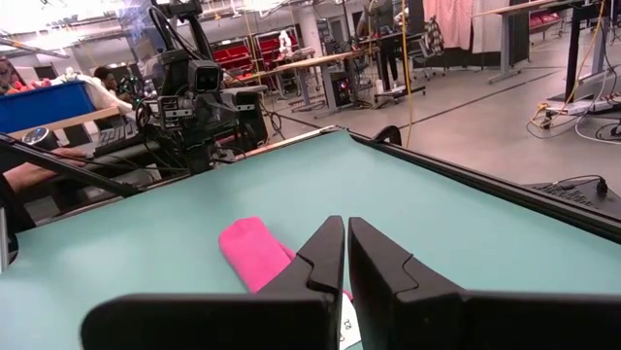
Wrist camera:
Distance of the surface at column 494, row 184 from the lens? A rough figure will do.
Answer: From the look of it, the surface at column 494, row 184 is 41 centimeters from the camera.
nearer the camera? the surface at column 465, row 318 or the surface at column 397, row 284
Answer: Measured from the camera, the closer of the surface at column 465, row 318 and the surface at column 397, row 284 is the surface at column 465, row 318.
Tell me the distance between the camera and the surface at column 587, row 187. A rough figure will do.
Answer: In camera coordinates, the surface at column 587, row 187 has a depth of 83 centimeters.
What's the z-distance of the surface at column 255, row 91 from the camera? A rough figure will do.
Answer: The surface at column 255, row 91 is at a depth of 61 centimeters.
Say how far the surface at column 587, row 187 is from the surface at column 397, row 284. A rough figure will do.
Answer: A string stretched from the surface at column 587, row 187 to the surface at column 397, row 284 would measure 105 centimeters.
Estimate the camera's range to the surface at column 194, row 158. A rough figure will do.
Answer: The surface at column 194, row 158 lies at roughly 73 centimeters from the camera.
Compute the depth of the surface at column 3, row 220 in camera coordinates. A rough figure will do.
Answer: From the lens, the surface at column 3, row 220 is about 50 centimeters away.
